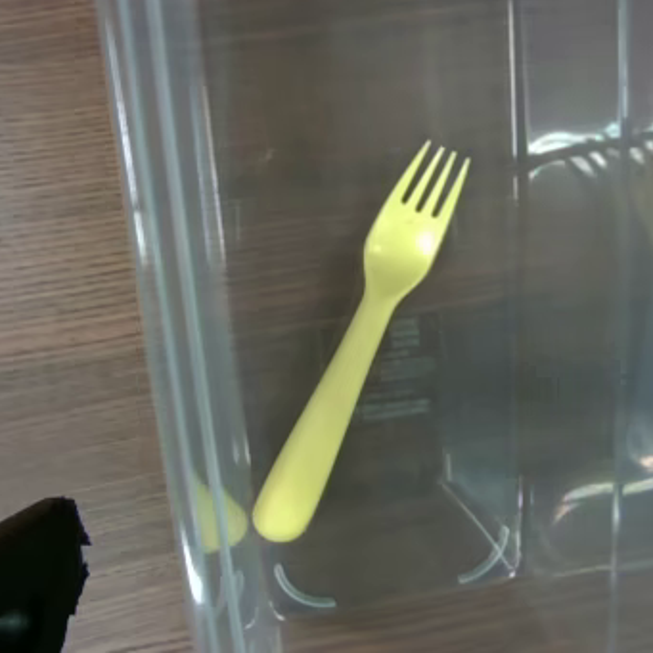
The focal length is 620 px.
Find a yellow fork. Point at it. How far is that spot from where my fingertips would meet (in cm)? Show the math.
Where the fingertips would meet: pixel (375, 530), depth: about 9.5 cm
Yellow fork: pixel (405, 240), depth: about 23.4 cm
Forward = object depth - fingertip depth = 23.4 - 9.5 = 13.9 cm
Right of the fingertips: about 1.0 cm
Down from the fingertips: about -6.0 cm
Distance = sqrt(forward^2 + right^2 + down^2) = sqrt(13.9^2 + 1.0^2 + (-6.0)^2) = 15.2 cm
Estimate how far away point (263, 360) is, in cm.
23.4
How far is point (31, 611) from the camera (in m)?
0.08
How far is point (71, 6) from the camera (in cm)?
20.0
